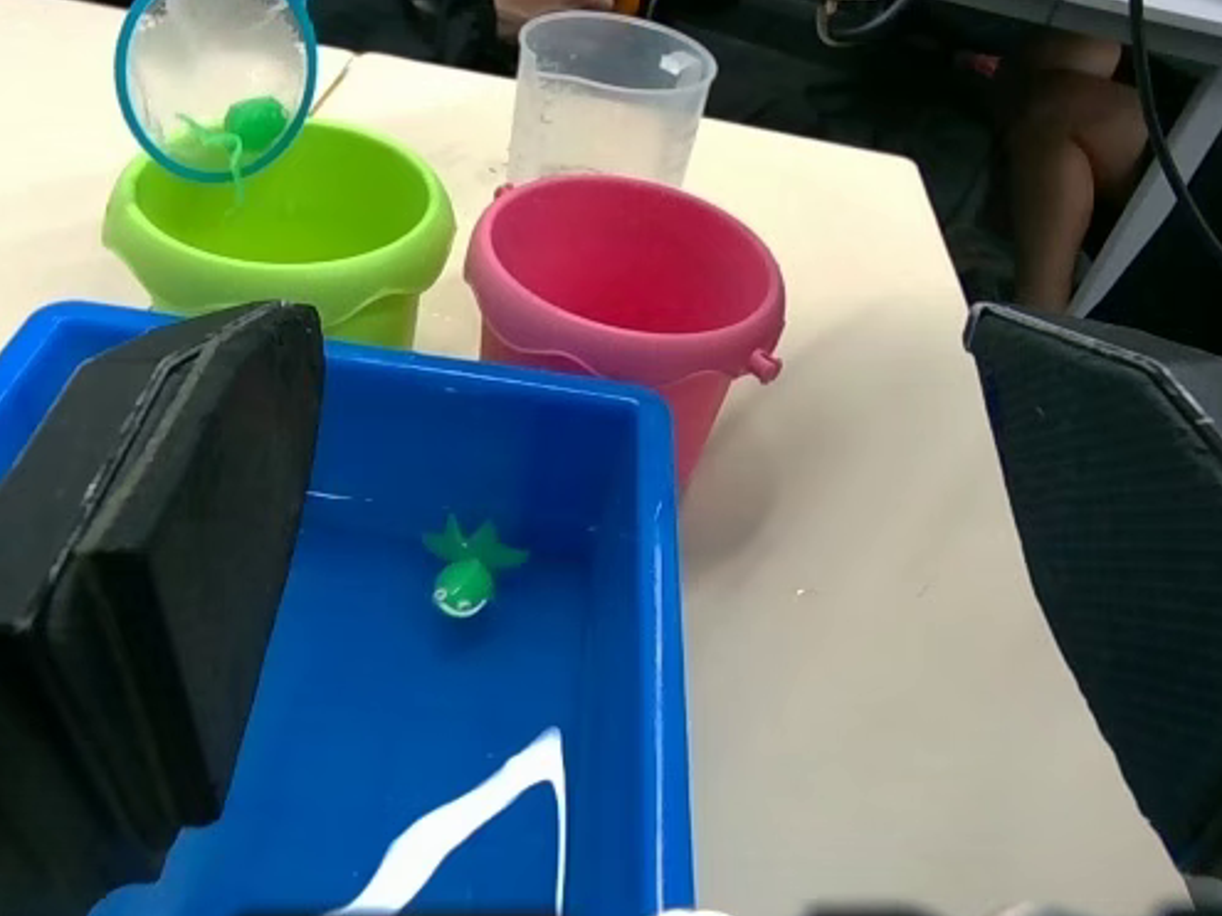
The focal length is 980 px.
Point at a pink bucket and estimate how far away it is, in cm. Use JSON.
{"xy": [606, 275], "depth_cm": 38.7}
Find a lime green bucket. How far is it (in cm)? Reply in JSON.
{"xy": [341, 225], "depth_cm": 38.3}
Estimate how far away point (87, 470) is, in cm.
6.2
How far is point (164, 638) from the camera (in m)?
0.062
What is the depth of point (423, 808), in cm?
25.1
